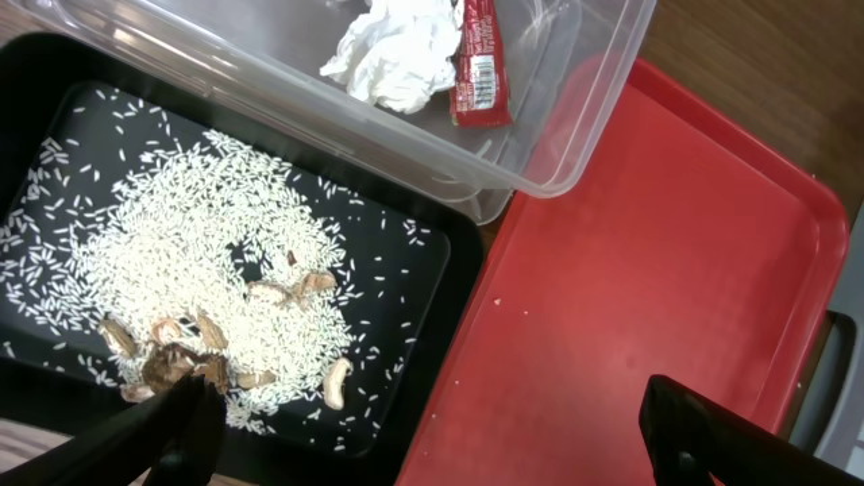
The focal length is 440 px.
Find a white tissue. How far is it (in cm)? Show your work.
Position in the image: (392, 62)
Edges: (332, 56), (450, 56)
Size in the image = 450 - 332 = 118 px
True size ≈ 6.9 cm
Depth = focal length × true size / size in the image = 440 × 6.9 / 118 = 25.7 cm
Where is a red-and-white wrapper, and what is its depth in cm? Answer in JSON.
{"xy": [481, 89], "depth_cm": 28.0}
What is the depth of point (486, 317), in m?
0.31
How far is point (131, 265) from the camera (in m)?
0.26
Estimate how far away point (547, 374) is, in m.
0.33
